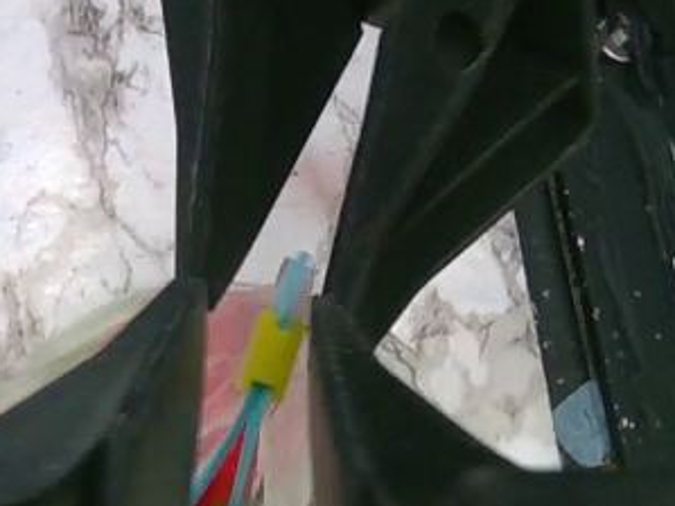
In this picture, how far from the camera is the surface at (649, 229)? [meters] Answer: 0.452
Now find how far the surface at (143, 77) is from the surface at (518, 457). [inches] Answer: 10.0
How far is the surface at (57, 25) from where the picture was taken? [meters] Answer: 0.431
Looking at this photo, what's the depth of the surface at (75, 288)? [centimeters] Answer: 39.8
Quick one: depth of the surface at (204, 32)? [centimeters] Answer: 16.6
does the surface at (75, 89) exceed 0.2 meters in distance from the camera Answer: yes
